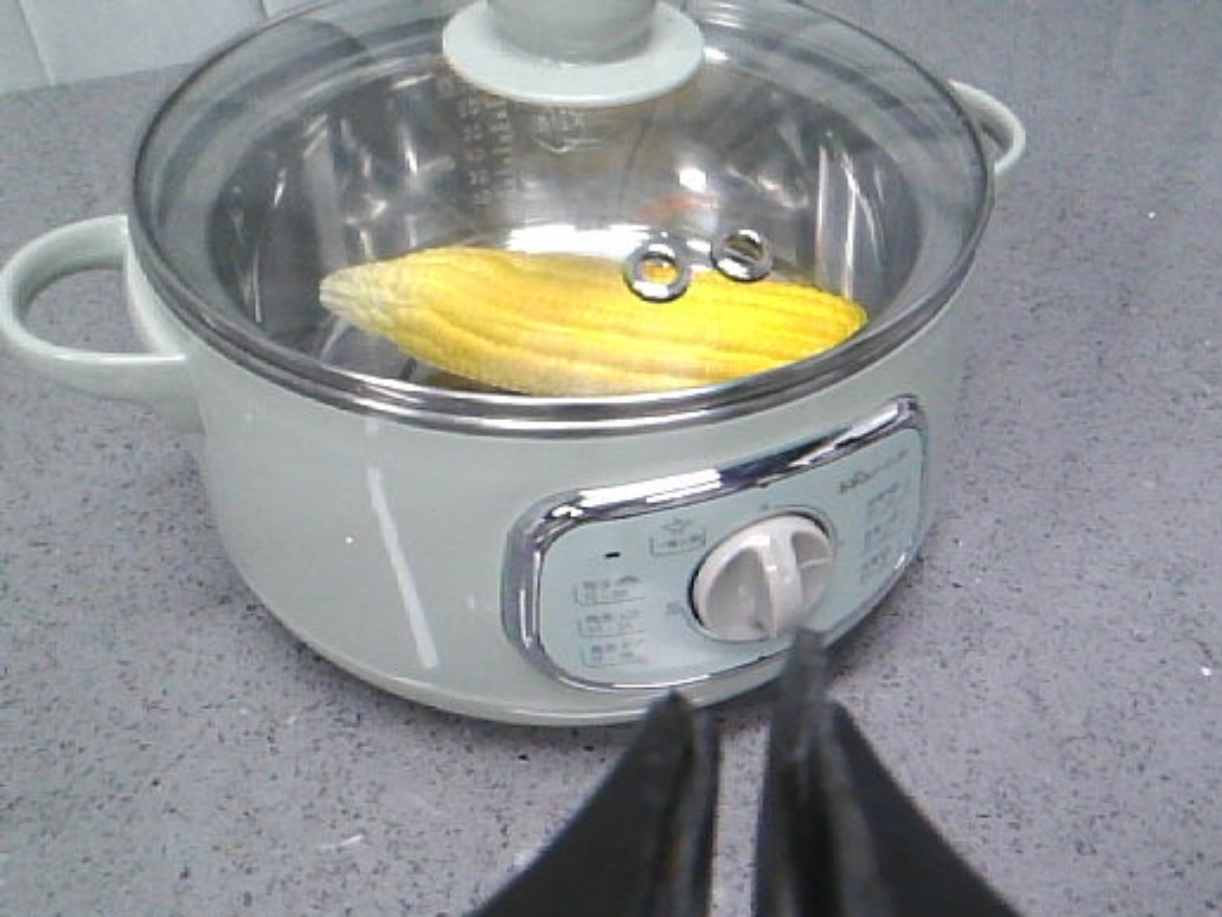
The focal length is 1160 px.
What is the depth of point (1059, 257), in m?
0.56
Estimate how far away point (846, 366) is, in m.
0.28
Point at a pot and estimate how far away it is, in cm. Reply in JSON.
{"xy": [517, 558], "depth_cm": 27.4}
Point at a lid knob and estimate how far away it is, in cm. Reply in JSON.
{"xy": [564, 53], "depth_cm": 29.6}
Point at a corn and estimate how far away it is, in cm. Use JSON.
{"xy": [517, 321], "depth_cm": 36.1}
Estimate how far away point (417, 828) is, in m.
0.33
